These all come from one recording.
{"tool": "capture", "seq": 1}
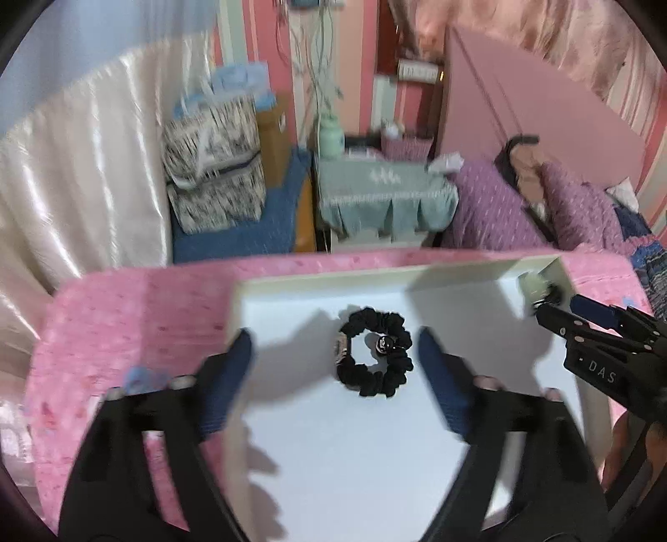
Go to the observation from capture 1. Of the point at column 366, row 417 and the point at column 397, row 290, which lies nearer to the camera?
point at column 366, row 417
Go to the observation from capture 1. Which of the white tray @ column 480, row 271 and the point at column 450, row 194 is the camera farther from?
point at column 450, row 194
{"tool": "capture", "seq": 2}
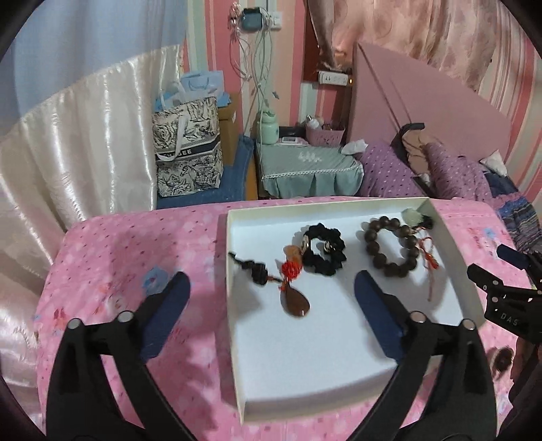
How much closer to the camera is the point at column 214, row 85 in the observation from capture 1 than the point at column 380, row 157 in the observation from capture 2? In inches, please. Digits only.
8.7
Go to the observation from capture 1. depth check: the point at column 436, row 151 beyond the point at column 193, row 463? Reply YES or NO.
YES
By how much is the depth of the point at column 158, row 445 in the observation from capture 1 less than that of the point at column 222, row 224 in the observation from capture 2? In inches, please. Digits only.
5.9
